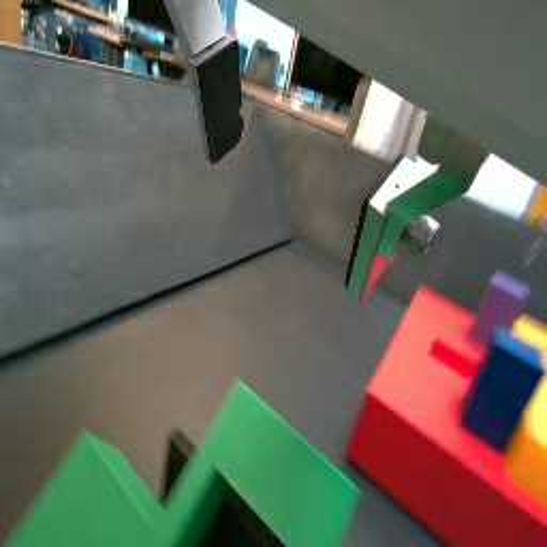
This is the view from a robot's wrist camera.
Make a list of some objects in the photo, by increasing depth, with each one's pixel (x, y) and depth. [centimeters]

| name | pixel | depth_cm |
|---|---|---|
| green plastic object | [95, 496] | 14.0 |
| blue block | [511, 370] | 22.1 |
| red block | [409, 439] | 23.4 |
| purple block | [505, 300] | 33.1 |
| yellow block | [533, 332] | 34.3 |

